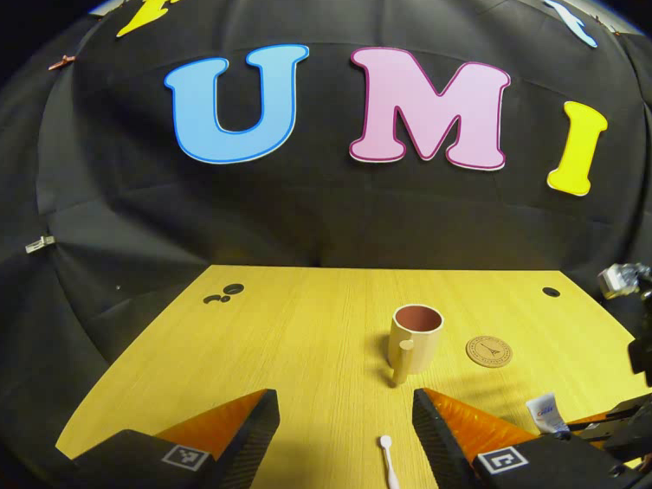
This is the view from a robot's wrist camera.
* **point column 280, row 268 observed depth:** 0.763 meters
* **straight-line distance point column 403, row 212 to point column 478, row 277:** 0.297 meters
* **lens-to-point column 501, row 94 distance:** 0.444 meters
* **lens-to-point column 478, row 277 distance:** 0.667 meters
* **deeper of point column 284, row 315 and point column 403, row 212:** Point column 403, row 212
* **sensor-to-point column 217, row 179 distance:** 0.622 meters
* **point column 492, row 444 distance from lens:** 0.064 meters
